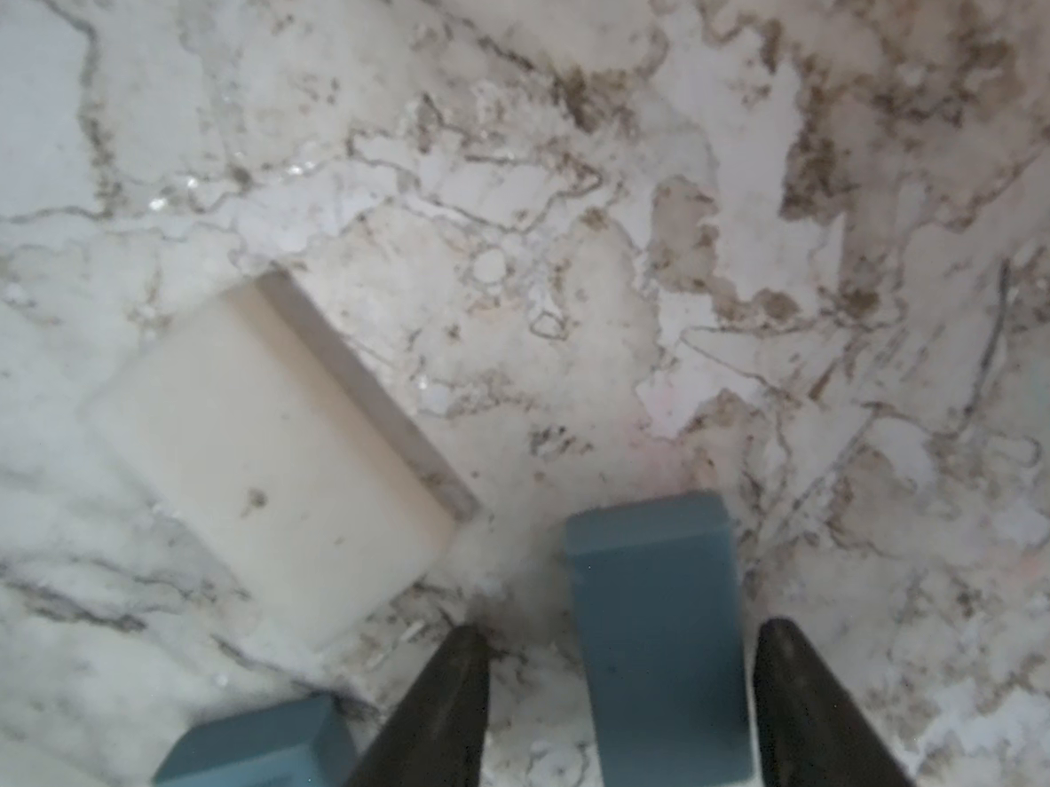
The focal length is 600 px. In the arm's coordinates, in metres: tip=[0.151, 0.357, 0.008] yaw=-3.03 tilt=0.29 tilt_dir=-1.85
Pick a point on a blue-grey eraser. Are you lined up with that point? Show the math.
Blue-grey eraser: at (653, 574)
Spot straight below the gripper: (610, 661)
Gap right in the image ≈ 0.006 m
Gap up in the image ≈ 0.018 m
Image right, in the arm's axes = (cos(yaw), sin(yaw)) = (cos(-3.03), sin(-3.03)) = (-0.994, -0.111)
Image up, in the arm's axes = (-sin(yaw), cos(yaw)) = (0.111, -0.994)
Move = gap right * image right + gap up * image up = 0.006 * (-0.994, -0.111) + 0.018 * (0.111, -0.994) = (-0.004, -0.019) m
New position = tip + move = (0.151, 0.357) + (-0.004, -0.019) = (0.147, 0.338) m
Distance to move = sqrt((-0.004)^2 + (-0.019)^2) = 0.019 m
Lined up (within 0.02 m)? 0.019 < 0.02, so yes
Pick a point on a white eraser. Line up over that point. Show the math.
White eraser: at (227, 415)
Spot straight below the gripper: (610, 661)
Gap right in the image ≈ -0.051 m
Gap up in the image ≈ 0.041 m
Image right, in the arm's axes = (cos(yaw), sin(yaw)) = (cos(-3.03), sin(-3.03)) = (-0.994, -0.111)
Image up, in the arm's axes = (-sin(yaw), cos(yaw)) = (0.111, -0.994)
Move = gap right * image right + gap up * image up = -0.051 * (-0.994, -0.111) + 0.041 * (0.111, -0.994) = (0.055, -0.035) m
New position = tip + move = (0.151, 0.357) + (0.055, -0.035) = (0.206, 0.322) m
Distance to move = sqrt(0.055^2 + (-0.035)^2) = 0.065 m
Lined up before the move (within 0.02 m)? 0.065 >= 0.02, so no
